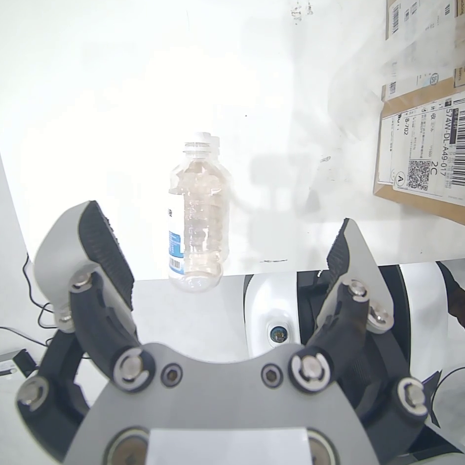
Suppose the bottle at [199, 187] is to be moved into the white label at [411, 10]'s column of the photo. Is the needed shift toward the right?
yes
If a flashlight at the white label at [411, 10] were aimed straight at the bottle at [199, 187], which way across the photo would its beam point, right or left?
left
